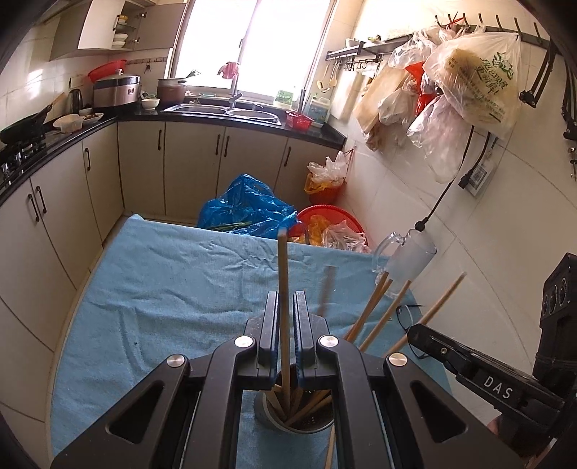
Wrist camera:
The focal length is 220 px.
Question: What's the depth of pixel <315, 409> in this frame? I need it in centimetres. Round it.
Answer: I'd estimate 19 centimetres.

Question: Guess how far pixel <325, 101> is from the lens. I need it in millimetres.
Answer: 1386 millimetres, roughly.

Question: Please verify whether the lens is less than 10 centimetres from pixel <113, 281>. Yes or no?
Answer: No.

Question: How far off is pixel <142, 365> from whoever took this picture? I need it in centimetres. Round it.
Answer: Somewhere near 22 centimetres.

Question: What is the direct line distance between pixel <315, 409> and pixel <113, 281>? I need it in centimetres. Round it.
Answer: approx 37 centimetres

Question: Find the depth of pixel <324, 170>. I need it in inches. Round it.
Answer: 44 inches.

